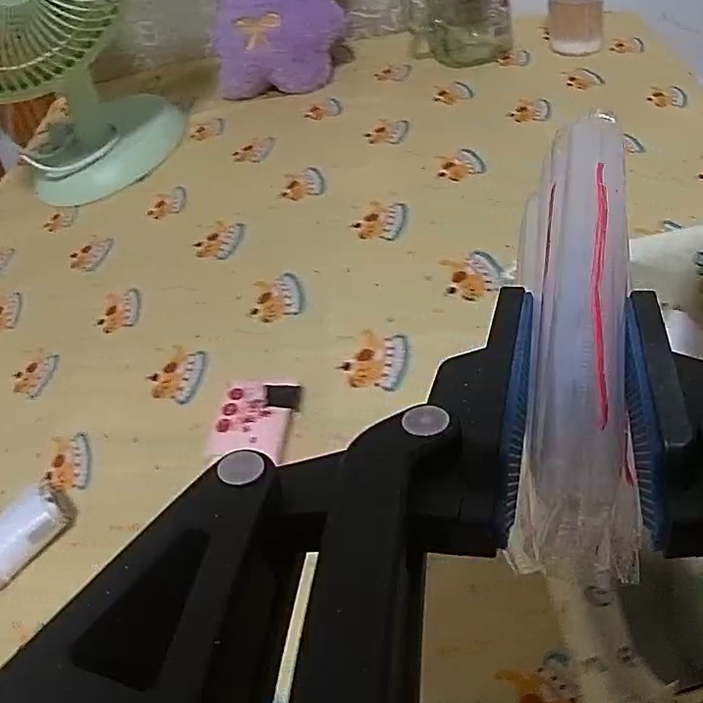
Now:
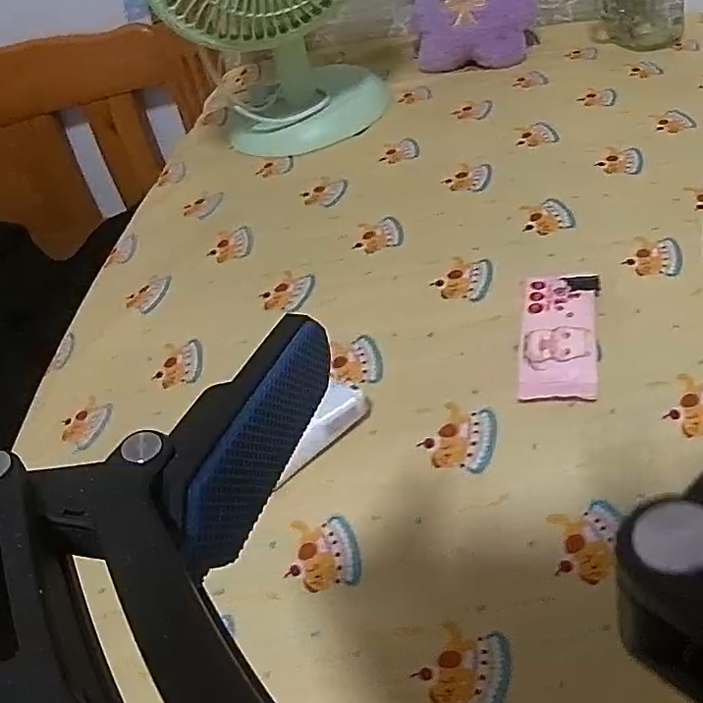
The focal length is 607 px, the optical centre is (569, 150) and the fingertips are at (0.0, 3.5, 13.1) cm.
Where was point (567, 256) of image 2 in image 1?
[283, 354]
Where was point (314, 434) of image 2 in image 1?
[20, 542]
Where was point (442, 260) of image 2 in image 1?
[165, 348]
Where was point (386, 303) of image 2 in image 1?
[107, 397]
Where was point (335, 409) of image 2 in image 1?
[34, 520]
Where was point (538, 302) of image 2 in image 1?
[228, 418]
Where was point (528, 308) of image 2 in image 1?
[218, 424]
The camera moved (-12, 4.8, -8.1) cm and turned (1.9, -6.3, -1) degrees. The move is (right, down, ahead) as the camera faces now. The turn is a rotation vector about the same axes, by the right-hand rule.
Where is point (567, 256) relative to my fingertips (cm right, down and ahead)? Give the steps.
Match in image 1: (283, 354)
Lens distortion: too large to triangulate
Depth ≈ 37.6 cm
Right of the camera = (x - centre x) * depth / focal length = (567 - 569) * 37.6 / 607 = -0.1 cm
Down from the camera = (y - centre y) * depth / focal length = (256 - 150) * 37.6 / 607 = 6.6 cm
Offset = (right, down, depth) - fingertips = (-0.1, 6.6, 37.6) - (0.0, 3.5, 13.1) = (-0.1, 3.1, 24.5) cm
If I closed now, would that point be between the fingertips? no
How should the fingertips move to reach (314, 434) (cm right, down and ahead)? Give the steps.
Match in image 1: (20, 542)
Lens distortion: too large to triangulate
Depth ≈ 24.6 cm
Right of the camera ≈ -12.1 cm
Down from the camera ≈ 13.5 cm
Offset = (right, down, depth) - fingertips = (-12.1, 13.5, 24.6) - (0.0, 3.5, 13.1) = (-12.1, 10.0, 11.5) cm
If I closed now, would that point be between the fingertips? no
